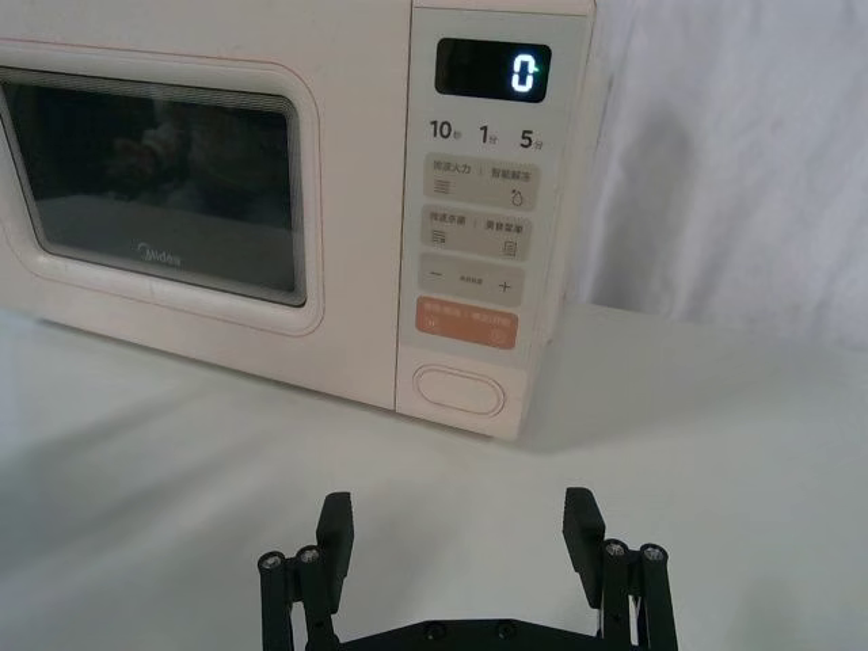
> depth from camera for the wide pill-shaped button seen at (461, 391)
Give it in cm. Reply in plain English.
The depth of the wide pill-shaped button seen at (461, 391) is 32.2 centimetres.
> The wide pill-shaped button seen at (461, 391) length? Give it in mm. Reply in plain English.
Tip to tip, the wide pill-shaped button seen at (461, 391) measures about 57 millimetres.
